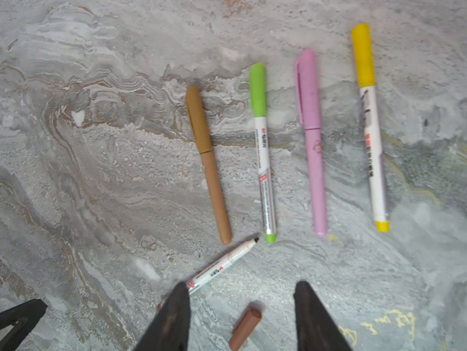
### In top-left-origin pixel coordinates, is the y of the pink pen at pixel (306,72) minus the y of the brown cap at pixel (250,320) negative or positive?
Negative

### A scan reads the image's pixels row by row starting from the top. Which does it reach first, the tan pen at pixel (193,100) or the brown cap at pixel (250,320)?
The tan pen

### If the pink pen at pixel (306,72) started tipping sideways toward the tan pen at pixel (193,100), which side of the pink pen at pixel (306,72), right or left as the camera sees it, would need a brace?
Left

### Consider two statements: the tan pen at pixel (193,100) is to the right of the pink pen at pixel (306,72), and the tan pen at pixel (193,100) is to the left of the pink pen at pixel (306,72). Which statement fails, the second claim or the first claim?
The first claim

